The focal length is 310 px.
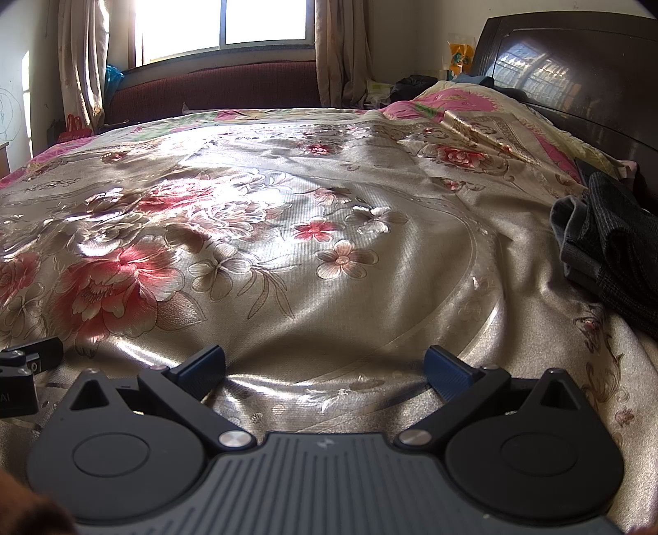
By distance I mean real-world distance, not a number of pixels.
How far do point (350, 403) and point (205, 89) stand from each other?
193.6 centimetres

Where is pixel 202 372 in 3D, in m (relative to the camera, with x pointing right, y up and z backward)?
(-0.048, -0.034, -0.103)

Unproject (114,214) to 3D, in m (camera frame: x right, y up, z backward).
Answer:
(-0.217, 0.067, -0.243)

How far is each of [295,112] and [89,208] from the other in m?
0.72

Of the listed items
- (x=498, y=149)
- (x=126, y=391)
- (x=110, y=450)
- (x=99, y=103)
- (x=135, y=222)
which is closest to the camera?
(x=110, y=450)

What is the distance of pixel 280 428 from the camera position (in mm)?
113

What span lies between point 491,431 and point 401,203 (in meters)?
0.23

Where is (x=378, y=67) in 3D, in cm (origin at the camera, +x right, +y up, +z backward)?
(28.7, 134.7, -156.8)

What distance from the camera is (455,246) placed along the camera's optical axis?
200 millimetres

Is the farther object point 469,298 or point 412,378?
point 469,298

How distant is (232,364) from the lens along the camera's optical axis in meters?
0.14

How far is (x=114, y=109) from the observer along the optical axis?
1.35 metres

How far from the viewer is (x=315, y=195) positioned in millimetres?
271

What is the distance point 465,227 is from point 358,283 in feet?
0.36

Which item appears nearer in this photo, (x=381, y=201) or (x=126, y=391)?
(x=126, y=391)

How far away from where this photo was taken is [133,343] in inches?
5.25

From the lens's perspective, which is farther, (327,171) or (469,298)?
(327,171)

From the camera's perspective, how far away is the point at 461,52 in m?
1.06

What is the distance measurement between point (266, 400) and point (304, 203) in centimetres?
17.8

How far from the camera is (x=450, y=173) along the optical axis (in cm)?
37.8

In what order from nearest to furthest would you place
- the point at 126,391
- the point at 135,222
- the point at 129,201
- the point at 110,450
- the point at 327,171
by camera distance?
the point at 110,450 < the point at 126,391 < the point at 135,222 < the point at 129,201 < the point at 327,171

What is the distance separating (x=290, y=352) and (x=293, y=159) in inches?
14.18

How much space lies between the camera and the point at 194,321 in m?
0.15
